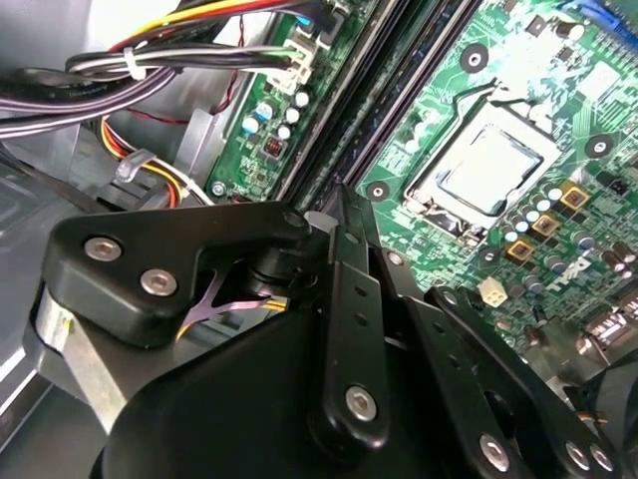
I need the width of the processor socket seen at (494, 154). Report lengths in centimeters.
4.9 cm
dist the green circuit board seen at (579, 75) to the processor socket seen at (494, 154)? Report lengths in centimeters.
4.6 cm
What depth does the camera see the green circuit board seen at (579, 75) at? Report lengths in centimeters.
16.9 cm
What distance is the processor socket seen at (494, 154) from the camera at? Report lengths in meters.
0.186 m
